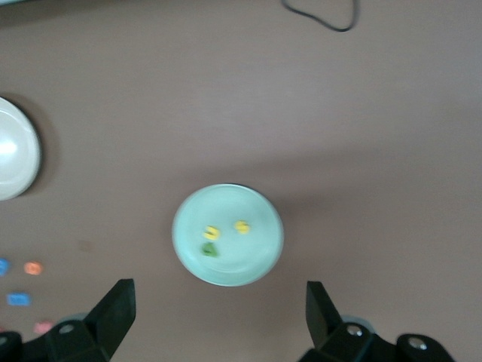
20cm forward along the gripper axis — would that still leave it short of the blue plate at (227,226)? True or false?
true
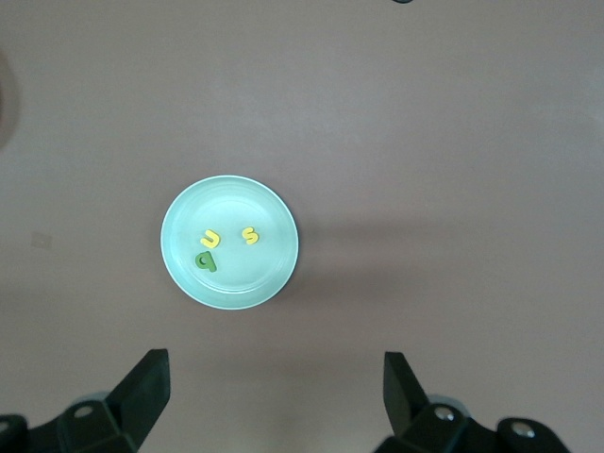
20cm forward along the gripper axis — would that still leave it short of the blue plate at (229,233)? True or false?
true
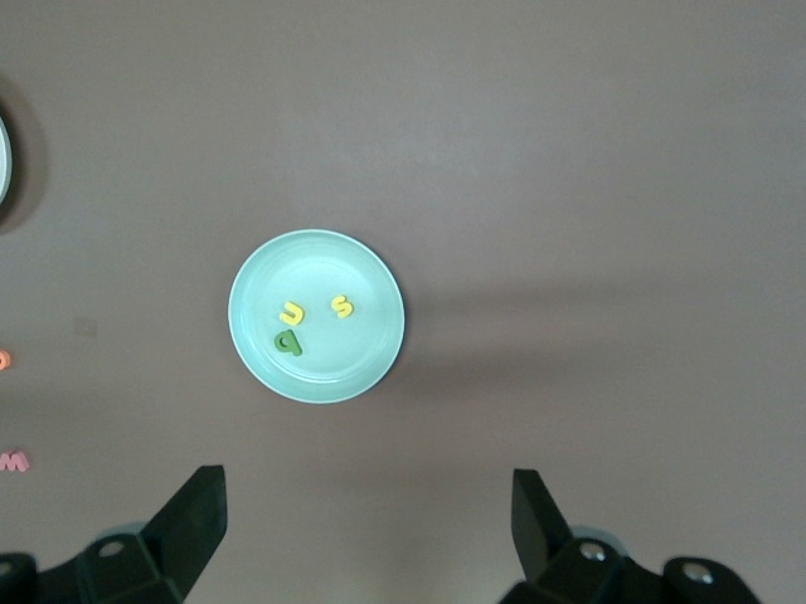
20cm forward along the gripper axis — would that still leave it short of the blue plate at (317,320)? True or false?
true
